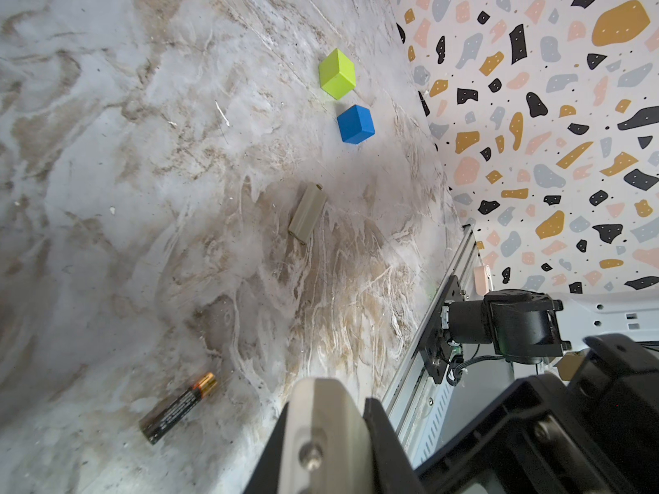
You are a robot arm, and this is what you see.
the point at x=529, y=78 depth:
54.2 centimeters.
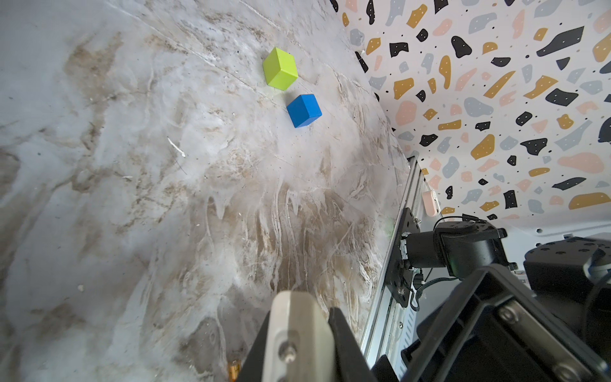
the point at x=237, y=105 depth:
23.8 centimeters.
